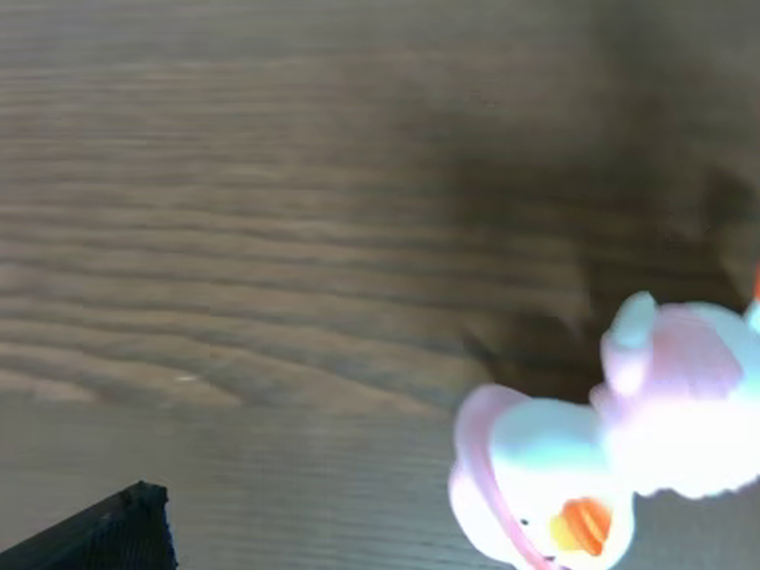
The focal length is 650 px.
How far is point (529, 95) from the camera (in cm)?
24.5
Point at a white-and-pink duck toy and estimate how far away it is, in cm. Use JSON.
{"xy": [681, 430], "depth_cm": 17.6}
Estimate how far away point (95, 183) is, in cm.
26.5
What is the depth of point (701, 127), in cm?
23.4
